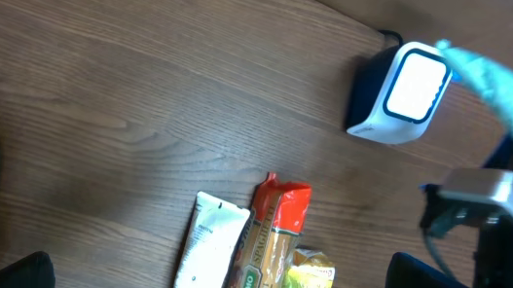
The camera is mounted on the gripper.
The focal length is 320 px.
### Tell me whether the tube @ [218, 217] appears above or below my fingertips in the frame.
above

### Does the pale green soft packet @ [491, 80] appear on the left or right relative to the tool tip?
right

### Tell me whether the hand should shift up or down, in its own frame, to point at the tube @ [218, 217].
down

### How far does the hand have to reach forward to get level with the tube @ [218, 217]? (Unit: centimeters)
23.9cm

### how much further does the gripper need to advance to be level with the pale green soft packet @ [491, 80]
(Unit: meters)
0.213m

